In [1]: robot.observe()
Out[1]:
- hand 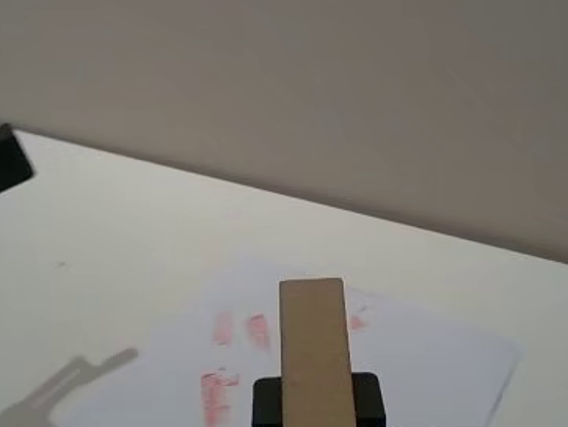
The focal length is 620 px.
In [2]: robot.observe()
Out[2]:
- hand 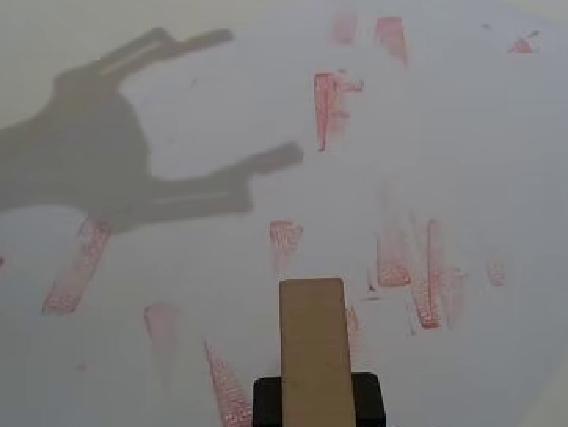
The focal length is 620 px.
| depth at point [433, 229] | 0.232 metres |
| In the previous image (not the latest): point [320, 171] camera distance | 0.498 metres |
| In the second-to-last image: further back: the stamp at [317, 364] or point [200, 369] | Point [200, 369] |
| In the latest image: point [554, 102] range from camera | 0.263 metres |
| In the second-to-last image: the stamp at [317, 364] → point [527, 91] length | 0.290 metres |
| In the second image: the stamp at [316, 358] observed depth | 0.160 metres |
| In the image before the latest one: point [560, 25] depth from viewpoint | 0.355 metres |
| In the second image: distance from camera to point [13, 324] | 0.223 metres |
